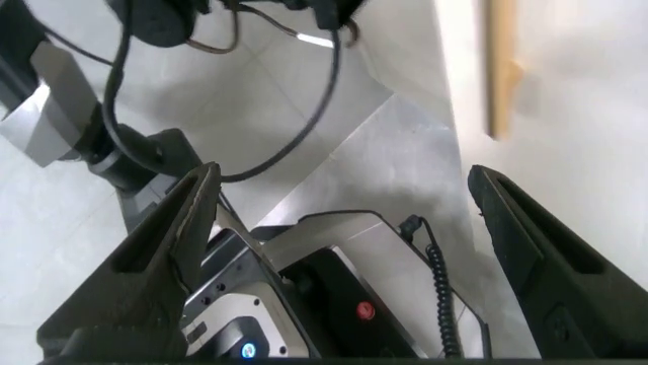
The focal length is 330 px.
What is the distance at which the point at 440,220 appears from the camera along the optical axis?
0.757 meters

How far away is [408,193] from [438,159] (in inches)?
4.32

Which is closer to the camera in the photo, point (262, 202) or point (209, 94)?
point (209, 94)

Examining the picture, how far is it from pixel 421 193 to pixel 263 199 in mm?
429

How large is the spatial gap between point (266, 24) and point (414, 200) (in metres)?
0.504

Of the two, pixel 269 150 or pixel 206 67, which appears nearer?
pixel 206 67

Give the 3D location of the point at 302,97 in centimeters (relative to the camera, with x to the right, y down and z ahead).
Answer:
(-4.9, -19.6, 79.0)

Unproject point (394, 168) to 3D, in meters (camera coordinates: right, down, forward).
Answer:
(0.183, -0.031, 0.860)

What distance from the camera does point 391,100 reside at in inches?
37.10

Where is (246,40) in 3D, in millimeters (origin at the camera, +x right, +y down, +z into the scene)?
(-146, -268, 635)

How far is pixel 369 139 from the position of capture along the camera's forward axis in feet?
3.050

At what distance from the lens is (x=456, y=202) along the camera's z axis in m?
0.758

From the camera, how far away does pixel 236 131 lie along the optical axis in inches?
29.57

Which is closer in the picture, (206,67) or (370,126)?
(206,67)

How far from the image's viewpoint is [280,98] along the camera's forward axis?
29.95 inches

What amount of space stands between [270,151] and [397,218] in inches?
13.99

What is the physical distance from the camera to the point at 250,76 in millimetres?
685

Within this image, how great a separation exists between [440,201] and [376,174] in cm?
18.2

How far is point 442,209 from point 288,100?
0.435 m

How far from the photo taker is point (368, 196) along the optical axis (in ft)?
2.841

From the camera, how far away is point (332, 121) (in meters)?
0.894
